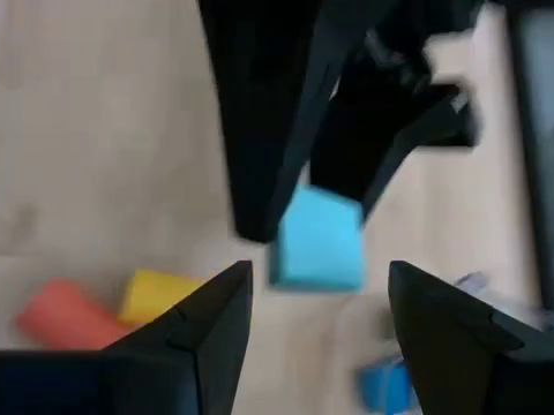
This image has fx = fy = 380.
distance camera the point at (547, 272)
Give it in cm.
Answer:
39.4 centimeters
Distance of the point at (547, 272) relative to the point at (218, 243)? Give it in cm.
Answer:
36.2 centimeters
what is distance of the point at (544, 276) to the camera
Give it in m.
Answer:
0.396 meters
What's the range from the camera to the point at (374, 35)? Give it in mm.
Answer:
137 millimeters
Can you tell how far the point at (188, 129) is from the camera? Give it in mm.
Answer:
259 millimeters
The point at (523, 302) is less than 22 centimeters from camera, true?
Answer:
no
